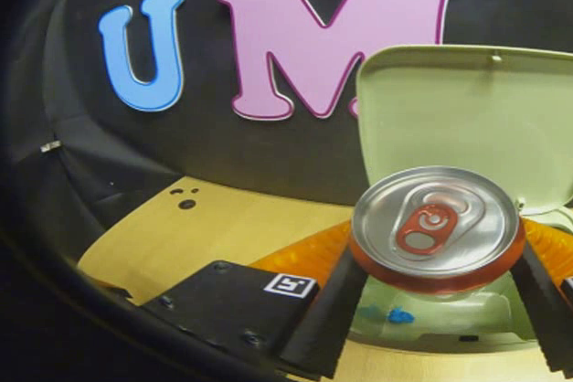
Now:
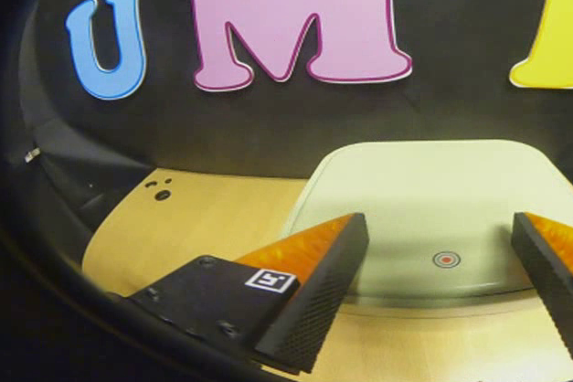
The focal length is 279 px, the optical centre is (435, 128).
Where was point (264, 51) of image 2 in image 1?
[306, 86]
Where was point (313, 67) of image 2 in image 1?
[355, 107]
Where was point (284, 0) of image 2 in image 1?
[329, 35]
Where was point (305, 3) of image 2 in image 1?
[351, 40]
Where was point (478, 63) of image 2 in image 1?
hidden
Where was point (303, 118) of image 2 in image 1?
[343, 152]
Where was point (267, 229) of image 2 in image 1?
hidden
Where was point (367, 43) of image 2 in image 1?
hidden
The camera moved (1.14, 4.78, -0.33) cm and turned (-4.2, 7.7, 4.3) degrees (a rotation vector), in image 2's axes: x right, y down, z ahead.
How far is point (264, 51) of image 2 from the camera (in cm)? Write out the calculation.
Match in image 1: (306, 86)
Lens distortion: too large to triangulate
Depth by eye ≈ 34.7 cm
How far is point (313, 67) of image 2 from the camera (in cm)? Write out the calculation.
Match in image 1: (355, 107)
Lens distortion: too large to triangulate
Depth by eye ≈ 38.1 cm
